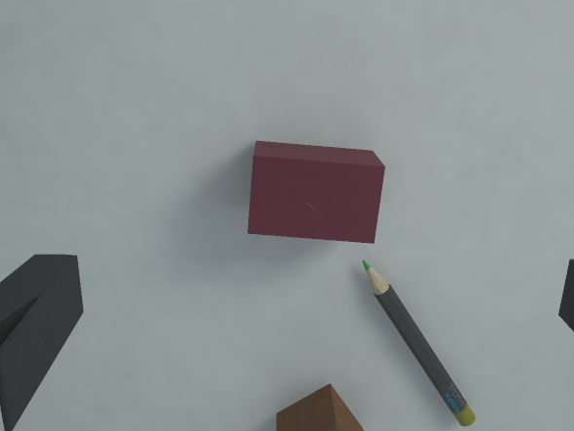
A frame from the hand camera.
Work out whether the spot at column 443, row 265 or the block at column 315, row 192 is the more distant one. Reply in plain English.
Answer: The spot at column 443, row 265, I'd say.
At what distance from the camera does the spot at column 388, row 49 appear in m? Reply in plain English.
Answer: About 0.254 metres from the camera.
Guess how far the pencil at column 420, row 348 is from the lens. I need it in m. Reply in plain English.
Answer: It's roughly 0.290 metres from the lens.
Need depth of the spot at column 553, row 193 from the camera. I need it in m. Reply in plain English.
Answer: Close to 0.275 metres.
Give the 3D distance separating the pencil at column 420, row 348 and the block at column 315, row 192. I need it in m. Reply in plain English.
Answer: Roughly 0.106 metres.
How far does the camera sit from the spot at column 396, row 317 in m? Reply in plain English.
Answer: Somewhere near 0.284 metres.
